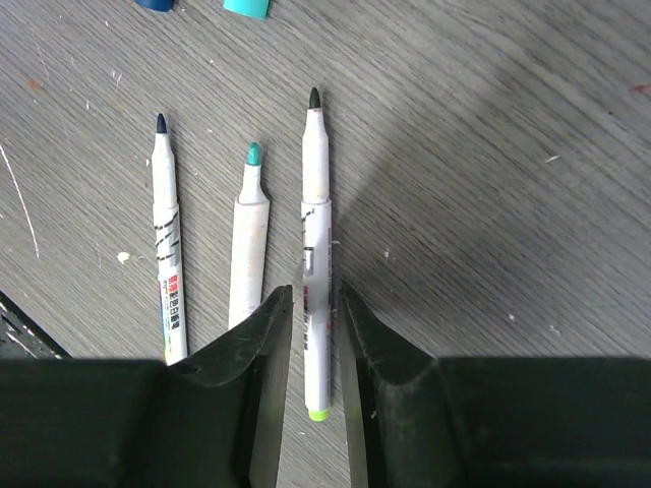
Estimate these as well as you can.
**Question:** Estimate the distance between the camera and the surface at (362, 175). (Unit: centimetres) Reply in plain English.
**Answer:** About 12.8 cm from the camera.

**Question:** depth check: the surface at (477, 141) vs the surface at (397, 268), which is farther
Reply in plain English.
**Answer:** That's the surface at (397, 268).

**Question:** For this photo, is the surface at (126, 355) or the surface at (560, 309) closer to the camera? Reply in plain English.
**Answer:** The surface at (560, 309), by the look of it.

**Question:** Find the distance between the surface at (273, 369) and the camera. (Unit: centimetres) Reply in plain English.
**Answer:** It's 9.7 cm away.

**Question:** What is the direct line distance between the surface at (374, 269) and the surface at (126, 355) (centimetres)? Reply in plain English.
**Answer:** The distance is about 17.1 cm.

**Question:** In this picture, how far from the camera is the surface at (374, 269) (centimetres)? Reply in plain English.
**Answer:** The surface at (374, 269) sits about 14.1 cm away.

